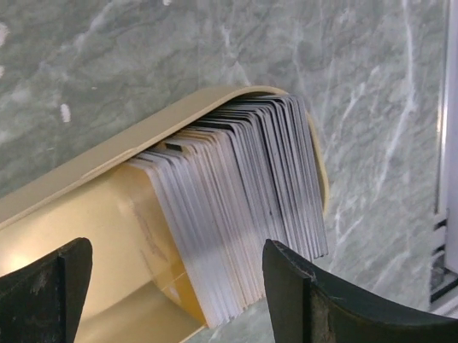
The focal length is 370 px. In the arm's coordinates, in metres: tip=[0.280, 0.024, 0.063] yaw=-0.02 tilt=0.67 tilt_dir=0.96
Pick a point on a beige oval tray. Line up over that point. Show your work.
Beige oval tray: pixel (67, 206)
Spot straight below the gripper: (174, 247)
Offset right in the image ≈ -0.036 m
Offset up in the image ≈ 0.004 m
Image right, in the arm's axes = (cos(yaw), sin(yaw)) = (cos(-0.02), sin(-0.02)) = (1.000, -0.020)
Image up, in the arm's axes = (-sin(yaw), cos(yaw)) = (0.020, 1.000)
Move = offset right * image right + offset up * image up = -0.036 * (1.000, -0.020) + 0.004 * (0.020, 1.000) = (-0.036, 0.005) m
Target = tip + move = (0.280, 0.024) + (-0.036, 0.005) = (0.244, 0.029) m
Distance to move = sqrt((-0.036)^2 + 0.005^2) = 0.036 m
Lined up already (within 0.02 m)? 0.036 >= 0.02, so no
